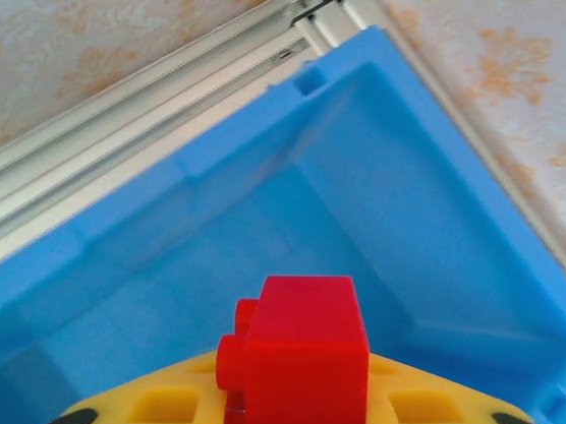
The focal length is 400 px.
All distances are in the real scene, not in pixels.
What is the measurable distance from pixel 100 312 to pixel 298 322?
0.172 meters

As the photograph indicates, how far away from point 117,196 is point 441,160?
0.112m

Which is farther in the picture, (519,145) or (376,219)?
(519,145)

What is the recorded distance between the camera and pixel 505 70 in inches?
10.41

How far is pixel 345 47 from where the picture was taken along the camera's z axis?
143 mm

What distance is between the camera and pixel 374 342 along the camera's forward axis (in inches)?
9.25

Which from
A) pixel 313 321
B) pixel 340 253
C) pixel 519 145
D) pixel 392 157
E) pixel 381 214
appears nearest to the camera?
pixel 313 321

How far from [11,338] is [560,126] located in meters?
0.322

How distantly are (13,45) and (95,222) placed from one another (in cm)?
14.6

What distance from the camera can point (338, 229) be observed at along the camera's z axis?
0.791 feet

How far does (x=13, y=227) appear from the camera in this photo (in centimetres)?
23.8

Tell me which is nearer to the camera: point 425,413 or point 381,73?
point 425,413

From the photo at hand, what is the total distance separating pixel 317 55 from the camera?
0.982ft

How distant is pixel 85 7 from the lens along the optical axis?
0.688 ft

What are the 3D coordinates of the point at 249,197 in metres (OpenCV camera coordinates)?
(-0.019, -0.008, 0.235)

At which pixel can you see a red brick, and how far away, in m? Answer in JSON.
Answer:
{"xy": [297, 342], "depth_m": 0.061}

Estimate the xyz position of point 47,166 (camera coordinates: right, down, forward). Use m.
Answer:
(-0.151, -0.029, 0.257)

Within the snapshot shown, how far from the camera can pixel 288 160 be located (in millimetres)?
231
